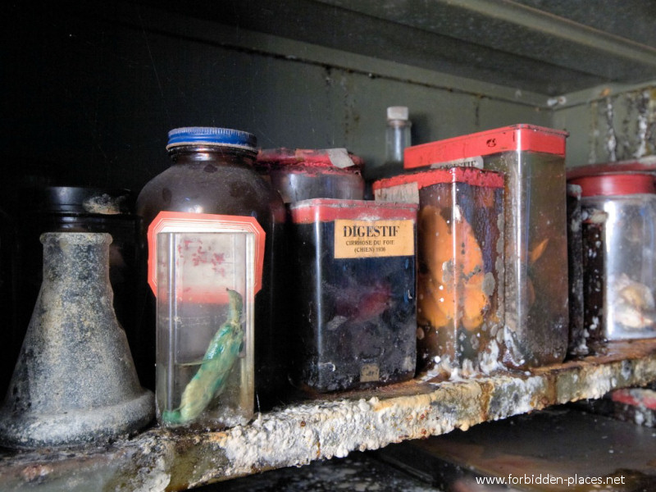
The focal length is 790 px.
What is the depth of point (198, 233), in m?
0.54
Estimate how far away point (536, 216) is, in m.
0.71
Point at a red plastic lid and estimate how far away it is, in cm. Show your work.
Location: (487, 145)
Edges: (403, 155), (567, 134)
Size in the image = sqrt((567 - 403)**2 + (155 - 134)**2) = 165 px
Physical size ~ 15.3 cm
Distance from the camera = focal length * physical size / size in the image = 790 * 15.3 / 165 = 73.3 cm
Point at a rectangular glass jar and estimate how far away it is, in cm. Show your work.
Location: (522, 231)
Edges: (499, 128), (553, 362)
Size in the image = sqrt((553 - 499)**2 + (362 - 128)**2) = 240 px
Physical size ~ 21.8 cm
Distance from the camera = focal length * physical size / size in the image = 790 * 21.8 / 240 = 71.8 cm
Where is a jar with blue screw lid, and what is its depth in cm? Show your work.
Location: (211, 280)
Edges: (208, 127), (216, 425)
Size in the image = sqrt((216 - 208)**2 + (425 - 127)**2) = 298 px
Physical size ~ 20.8 cm
Distance from the camera = focal length * physical size / size in the image = 790 * 20.8 / 298 = 55.1 cm
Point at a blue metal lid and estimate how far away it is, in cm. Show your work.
Location: (211, 137)
Edges: (169, 135), (257, 140)
Size in the image = sqrt((257 - 169)**2 + (140 - 135)**2) = 88 px
Physical size ~ 6.6 cm
Distance from the camera = focal length * physical size / size in the image = 790 * 6.6 / 88 = 59.2 cm
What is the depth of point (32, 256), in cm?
59.8
